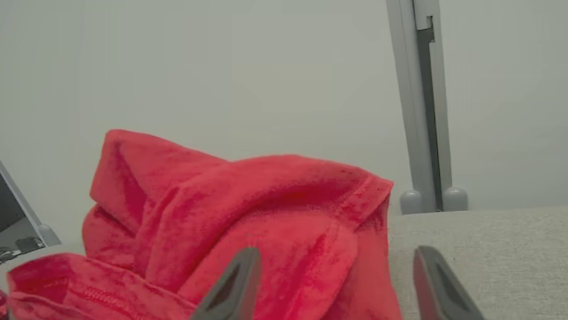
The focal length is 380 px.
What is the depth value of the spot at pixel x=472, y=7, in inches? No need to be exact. The camera is 20 in from the spot at pixel x=472, y=7.
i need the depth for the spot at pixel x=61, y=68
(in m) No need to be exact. I'd say 0.80 m.
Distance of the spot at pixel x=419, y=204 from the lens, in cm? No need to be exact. Its depth is about 61 cm.
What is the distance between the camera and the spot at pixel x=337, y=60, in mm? 595 mm.
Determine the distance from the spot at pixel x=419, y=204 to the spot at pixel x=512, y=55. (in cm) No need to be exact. Roughly 25 cm.
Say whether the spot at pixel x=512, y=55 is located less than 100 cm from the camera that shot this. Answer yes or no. Yes
